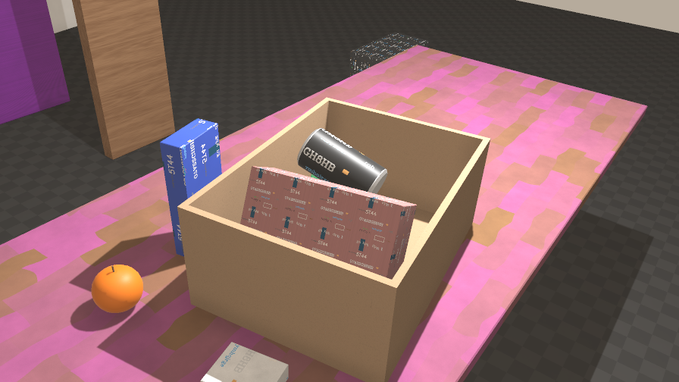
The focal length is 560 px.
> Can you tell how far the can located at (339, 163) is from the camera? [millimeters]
796 millimeters.
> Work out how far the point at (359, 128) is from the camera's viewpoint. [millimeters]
999 millimeters.
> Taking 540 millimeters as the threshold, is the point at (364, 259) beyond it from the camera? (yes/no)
Yes.
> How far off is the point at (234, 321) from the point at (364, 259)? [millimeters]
212 millimeters.
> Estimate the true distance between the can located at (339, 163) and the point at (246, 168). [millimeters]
137 millimeters.
